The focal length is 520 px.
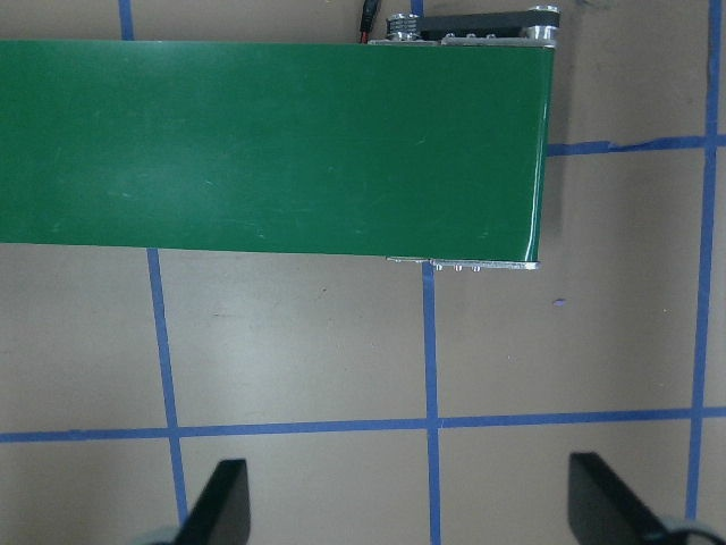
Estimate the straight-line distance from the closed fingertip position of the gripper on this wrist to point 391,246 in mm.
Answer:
241

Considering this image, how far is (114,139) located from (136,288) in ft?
0.487

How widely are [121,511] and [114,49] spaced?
42.7 cm

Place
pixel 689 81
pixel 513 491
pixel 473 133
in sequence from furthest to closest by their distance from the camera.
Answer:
pixel 513 491 > pixel 689 81 > pixel 473 133

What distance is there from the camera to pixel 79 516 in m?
0.520

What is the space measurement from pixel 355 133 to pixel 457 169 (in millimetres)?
78

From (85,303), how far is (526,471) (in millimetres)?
440

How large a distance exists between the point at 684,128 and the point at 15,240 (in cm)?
54.4

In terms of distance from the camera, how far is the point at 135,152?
387 millimetres

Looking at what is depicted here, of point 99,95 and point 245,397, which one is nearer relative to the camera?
point 99,95

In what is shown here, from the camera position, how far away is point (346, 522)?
0.511 metres

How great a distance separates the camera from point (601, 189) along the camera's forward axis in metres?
0.448

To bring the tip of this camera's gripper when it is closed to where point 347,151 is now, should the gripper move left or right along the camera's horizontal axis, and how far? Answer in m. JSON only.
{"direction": "left", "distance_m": 0.027}

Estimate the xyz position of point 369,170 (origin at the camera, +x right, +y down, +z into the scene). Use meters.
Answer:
(-0.001, -0.072, 0.383)

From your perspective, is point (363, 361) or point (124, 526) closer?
point (363, 361)

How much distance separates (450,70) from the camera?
37.0cm

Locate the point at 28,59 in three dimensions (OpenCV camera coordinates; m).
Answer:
(-0.247, -0.152, 0.377)

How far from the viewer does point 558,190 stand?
1.476ft

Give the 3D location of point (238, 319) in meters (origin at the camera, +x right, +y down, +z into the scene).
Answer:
(-0.120, 0.046, 0.479)

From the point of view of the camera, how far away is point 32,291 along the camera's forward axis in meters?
0.481

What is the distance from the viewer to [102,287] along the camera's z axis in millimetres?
478

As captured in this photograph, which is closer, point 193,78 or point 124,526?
point 193,78

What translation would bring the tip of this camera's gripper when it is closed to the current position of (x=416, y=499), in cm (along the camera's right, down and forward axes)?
(3.4, 16.1, 34.4)

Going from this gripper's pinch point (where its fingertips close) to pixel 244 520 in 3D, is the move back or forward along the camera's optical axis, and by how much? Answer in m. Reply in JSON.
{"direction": "back", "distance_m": 0.019}

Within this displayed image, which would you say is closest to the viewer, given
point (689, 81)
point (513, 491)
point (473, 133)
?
point (473, 133)

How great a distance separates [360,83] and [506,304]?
9.03 inches

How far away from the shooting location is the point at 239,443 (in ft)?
1.642
